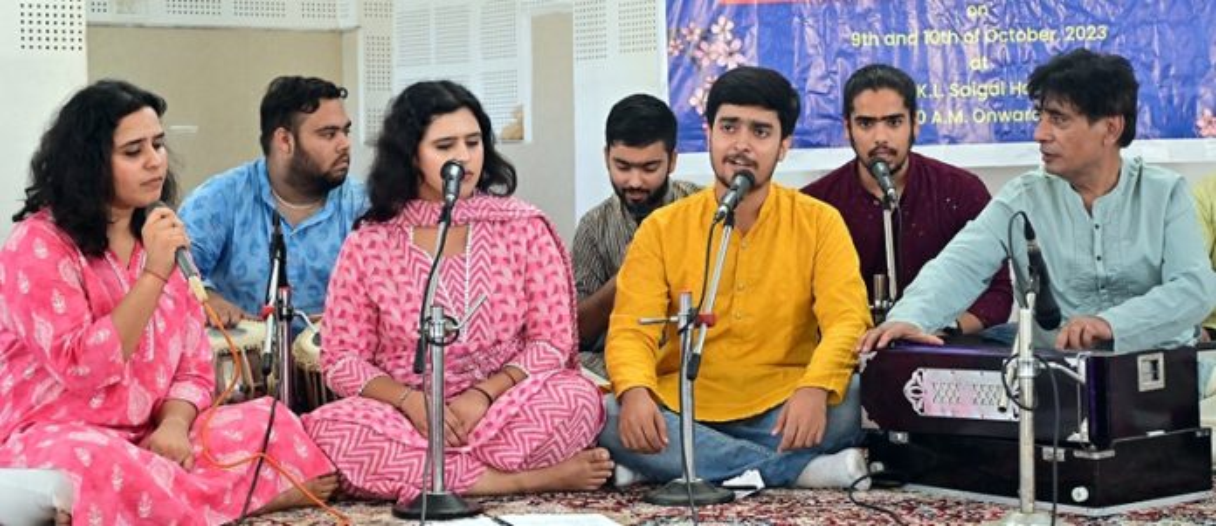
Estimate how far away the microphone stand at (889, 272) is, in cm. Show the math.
Edges: (887, 200), (883, 319)
Actual size across the view: about 34.4 cm
Size in pixels = sqrt((887 - 883)^2 + (319 - 200)^2) = 119 px
Focal length: about 1970 px
Depth = focal length * actual size / size in pixels = 1970 * 34.4 / 119 = 569.5 cm
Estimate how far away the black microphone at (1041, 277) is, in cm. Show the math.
Edges: (1024, 222), (1054, 329)
Actual size across the view: about 26.7 cm
Size in pixels = sqrt((1054 - 1024)^2 + (329 - 222)^2) = 111 px
Depth = focal length * actual size / size in pixels = 1970 * 26.7 / 111 = 473.9 cm
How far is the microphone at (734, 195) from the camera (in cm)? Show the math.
Edges: (749, 170), (719, 222)
Actual size across the view: about 14.4 cm
Size in pixels = sqrt((749 - 719)^2 + (222 - 170)^2) = 60 px
Depth = focal length * actual size / size in pixels = 1970 * 14.4 / 60 = 472.8 cm
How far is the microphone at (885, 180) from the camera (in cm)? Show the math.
Edges: (876, 158), (894, 207)
Actual size across the view: about 14.5 cm
Size in pixels = sqrt((894 - 876)^2 + (207 - 158)^2) = 52 px
Depth = focal length * actual size / size in pixels = 1970 * 14.5 / 52 = 549.3 cm
